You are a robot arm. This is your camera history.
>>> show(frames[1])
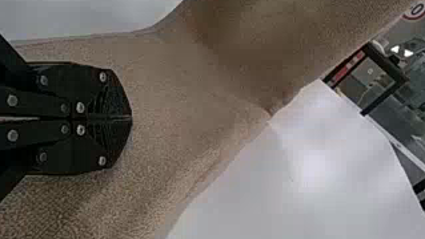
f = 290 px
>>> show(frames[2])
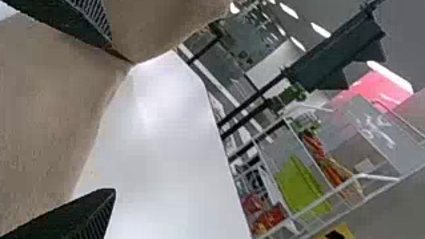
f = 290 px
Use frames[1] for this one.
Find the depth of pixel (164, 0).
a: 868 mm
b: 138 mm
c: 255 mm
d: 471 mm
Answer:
d
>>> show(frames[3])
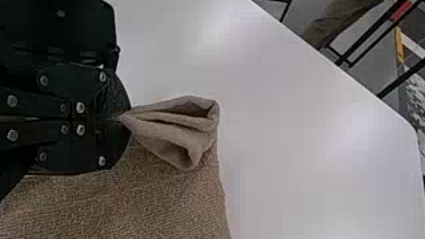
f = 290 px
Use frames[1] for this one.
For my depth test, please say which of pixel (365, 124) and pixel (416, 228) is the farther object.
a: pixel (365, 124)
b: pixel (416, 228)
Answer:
a
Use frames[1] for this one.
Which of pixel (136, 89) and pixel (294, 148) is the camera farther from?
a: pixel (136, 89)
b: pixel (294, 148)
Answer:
b
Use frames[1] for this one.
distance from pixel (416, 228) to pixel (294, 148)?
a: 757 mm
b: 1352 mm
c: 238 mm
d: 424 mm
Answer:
c
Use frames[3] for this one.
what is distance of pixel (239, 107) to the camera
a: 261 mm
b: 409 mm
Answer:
b
